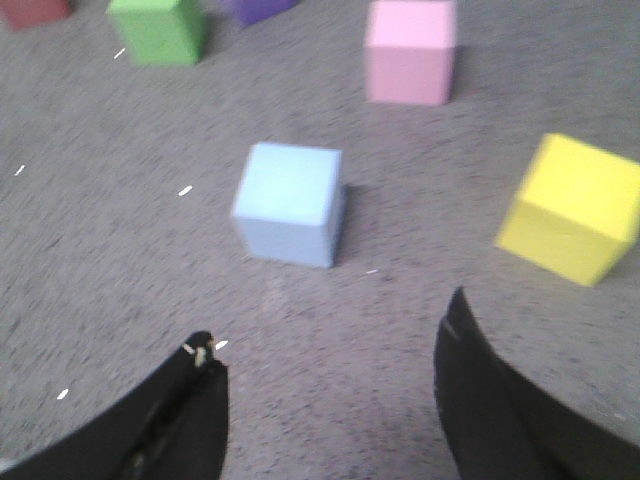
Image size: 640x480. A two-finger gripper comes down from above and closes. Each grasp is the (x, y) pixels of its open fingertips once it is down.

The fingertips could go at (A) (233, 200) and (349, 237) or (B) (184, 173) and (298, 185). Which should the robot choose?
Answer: A

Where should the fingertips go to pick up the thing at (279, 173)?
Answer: [[229, 215], [357, 206]]

